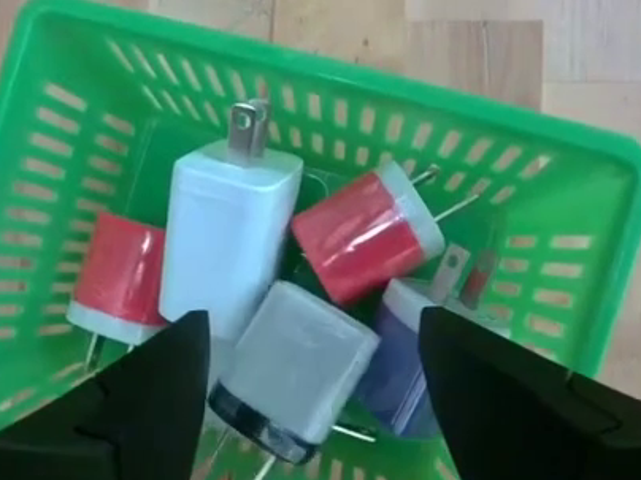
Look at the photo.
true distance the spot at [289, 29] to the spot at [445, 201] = 7.9 centimeters
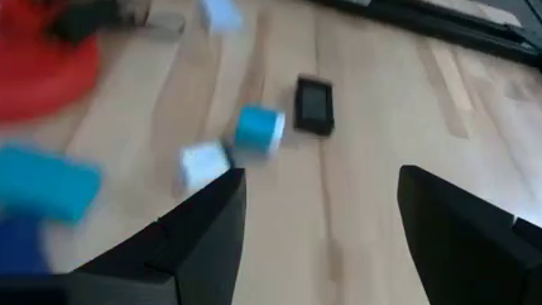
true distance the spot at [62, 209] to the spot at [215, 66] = 19.5 centimeters
